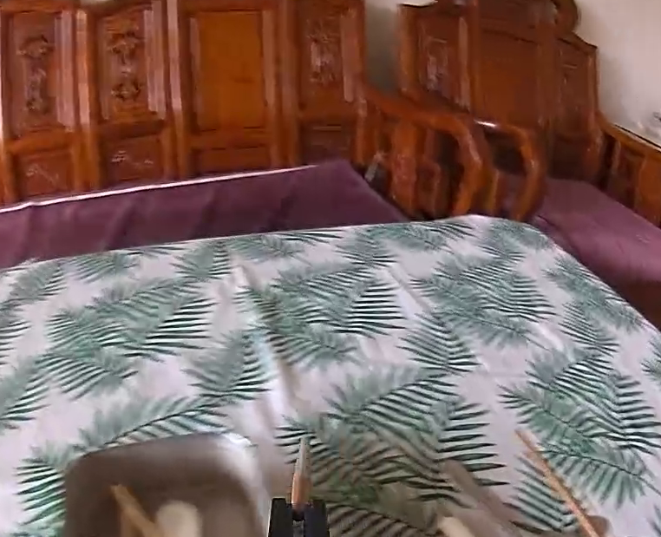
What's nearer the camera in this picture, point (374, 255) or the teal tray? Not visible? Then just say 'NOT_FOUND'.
NOT_FOUND
Locate a grey utensil tray and estimate the distance from the camera (inches). Not visible? Then just say 'NOT_FOUND'.
(212, 462), 13.0 inches
